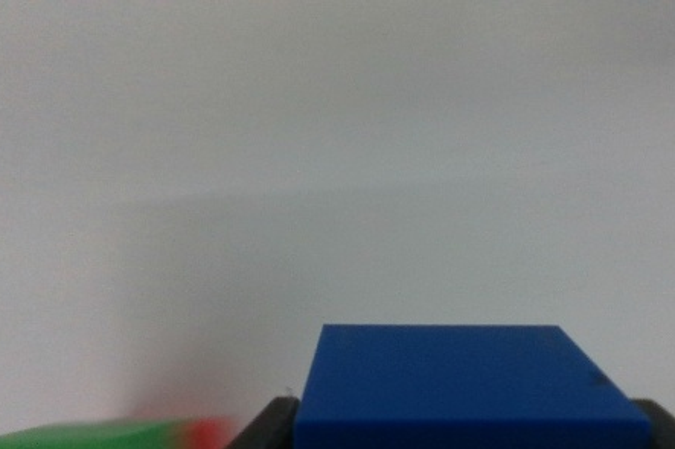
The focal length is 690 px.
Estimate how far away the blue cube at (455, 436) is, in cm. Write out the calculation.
True size ≈ 5.2 cm
Edge pixels: (294, 436), (649, 436)
Apparent size = 649 - 294 = 355 px
Distance from the camera = focal length · true size / apparent size = 690 · 5.2 / 355 = 10.1 cm
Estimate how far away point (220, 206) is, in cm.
32.5
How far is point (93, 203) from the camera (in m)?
0.323
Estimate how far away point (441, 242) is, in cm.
32.6
